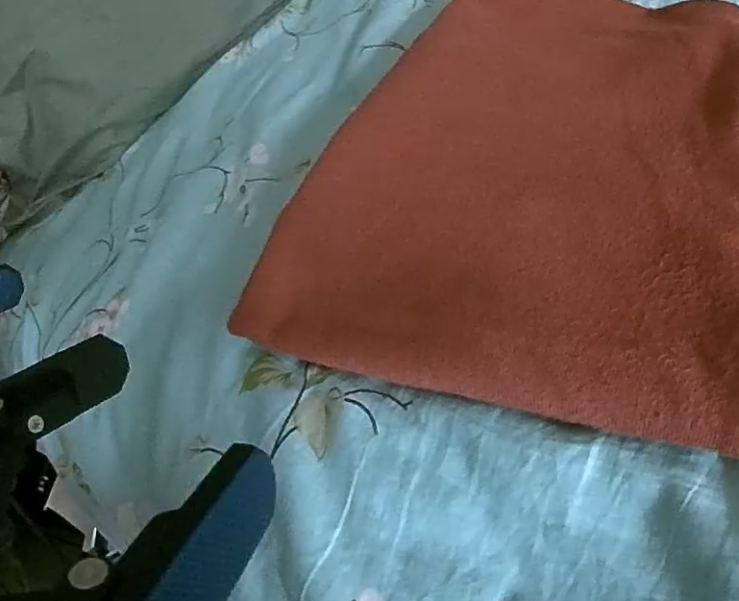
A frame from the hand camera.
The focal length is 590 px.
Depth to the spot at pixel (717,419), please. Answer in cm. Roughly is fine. around 16 centimeters
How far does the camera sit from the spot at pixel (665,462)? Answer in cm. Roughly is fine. around 17 centimeters
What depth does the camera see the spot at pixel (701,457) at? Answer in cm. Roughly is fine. around 17 centimeters
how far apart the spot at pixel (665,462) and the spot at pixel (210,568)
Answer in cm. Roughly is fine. around 15 centimeters
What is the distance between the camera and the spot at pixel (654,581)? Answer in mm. around 154 millimeters
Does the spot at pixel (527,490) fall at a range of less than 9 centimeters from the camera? no
